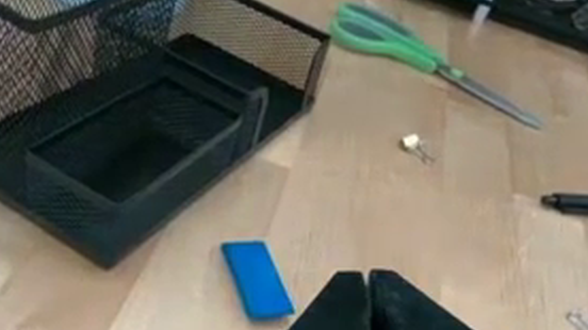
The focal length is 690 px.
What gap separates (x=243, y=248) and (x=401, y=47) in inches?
11.57

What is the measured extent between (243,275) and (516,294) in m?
0.153

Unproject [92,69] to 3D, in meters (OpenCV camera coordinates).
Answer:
(-0.099, -0.047, 0.339)

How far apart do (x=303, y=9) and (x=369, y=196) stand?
24.6 centimetres

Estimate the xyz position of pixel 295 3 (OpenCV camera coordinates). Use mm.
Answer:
(1, -140, 601)

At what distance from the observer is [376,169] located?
1.401 feet

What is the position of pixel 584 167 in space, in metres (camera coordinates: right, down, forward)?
(0.213, 0.002, 0.503)

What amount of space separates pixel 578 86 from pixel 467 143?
201 mm

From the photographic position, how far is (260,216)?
363 millimetres

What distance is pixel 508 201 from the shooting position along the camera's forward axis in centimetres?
44.0

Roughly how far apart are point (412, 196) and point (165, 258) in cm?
16.3

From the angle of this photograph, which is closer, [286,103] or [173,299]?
[173,299]

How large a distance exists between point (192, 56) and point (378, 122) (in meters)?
0.133

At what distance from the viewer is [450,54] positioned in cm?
60.2

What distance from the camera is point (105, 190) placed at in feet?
1.086

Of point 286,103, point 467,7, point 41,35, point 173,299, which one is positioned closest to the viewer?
point 41,35

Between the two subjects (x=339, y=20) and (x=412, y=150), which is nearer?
(x=412, y=150)

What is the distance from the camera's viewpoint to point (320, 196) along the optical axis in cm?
38.9

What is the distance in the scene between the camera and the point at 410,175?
1.419 ft

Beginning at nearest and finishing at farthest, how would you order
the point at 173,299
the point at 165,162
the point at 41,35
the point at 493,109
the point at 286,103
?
the point at 41,35 → the point at 173,299 → the point at 165,162 → the point at 286,103 → the point at 493,109

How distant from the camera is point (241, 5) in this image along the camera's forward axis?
45.2 centimetres

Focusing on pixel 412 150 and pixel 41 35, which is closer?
pixel 41 35

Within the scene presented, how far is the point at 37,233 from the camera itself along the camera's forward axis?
0.312 m
